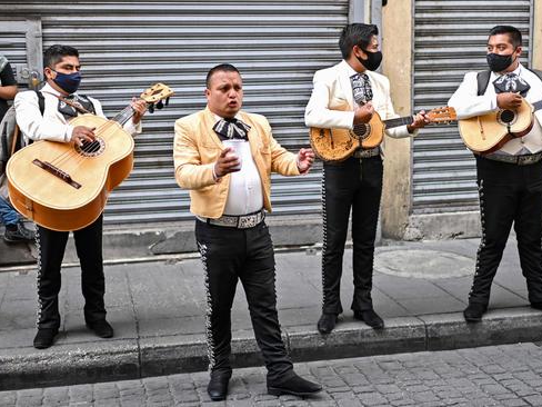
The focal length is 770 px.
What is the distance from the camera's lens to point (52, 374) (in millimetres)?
5032

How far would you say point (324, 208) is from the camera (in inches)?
219

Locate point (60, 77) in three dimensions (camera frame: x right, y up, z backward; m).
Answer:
(-1.40, 0.84, -5.07)

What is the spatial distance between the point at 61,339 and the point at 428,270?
3510 mm

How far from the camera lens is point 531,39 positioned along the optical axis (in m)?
8.52

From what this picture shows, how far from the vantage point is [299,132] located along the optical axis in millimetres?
8119

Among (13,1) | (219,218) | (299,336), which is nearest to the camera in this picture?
(219,218)

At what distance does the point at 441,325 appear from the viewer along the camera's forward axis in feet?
18.7

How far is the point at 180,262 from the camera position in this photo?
7613mm

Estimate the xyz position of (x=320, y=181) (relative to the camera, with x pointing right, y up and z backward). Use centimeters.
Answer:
(53, 23, -822)

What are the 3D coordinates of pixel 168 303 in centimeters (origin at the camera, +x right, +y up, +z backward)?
(-84, -81, -623)

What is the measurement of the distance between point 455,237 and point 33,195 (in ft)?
17.3

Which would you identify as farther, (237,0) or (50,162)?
(237,0)

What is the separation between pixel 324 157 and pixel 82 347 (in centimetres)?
211

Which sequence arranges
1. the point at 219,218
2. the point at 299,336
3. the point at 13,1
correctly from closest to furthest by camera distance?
the point at 219,218 → the point at 299,336 → the point at 13,1

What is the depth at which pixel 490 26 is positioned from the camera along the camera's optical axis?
8.46 metres

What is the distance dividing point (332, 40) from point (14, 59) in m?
3.22

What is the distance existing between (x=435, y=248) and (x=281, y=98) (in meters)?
2.27

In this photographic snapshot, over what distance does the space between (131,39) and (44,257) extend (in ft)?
10.1

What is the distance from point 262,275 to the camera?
4692 millimetres

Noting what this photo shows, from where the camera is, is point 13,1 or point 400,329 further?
point 13,1

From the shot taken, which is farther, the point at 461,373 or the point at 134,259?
the point at 134,259

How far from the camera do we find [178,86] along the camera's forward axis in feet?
25.2
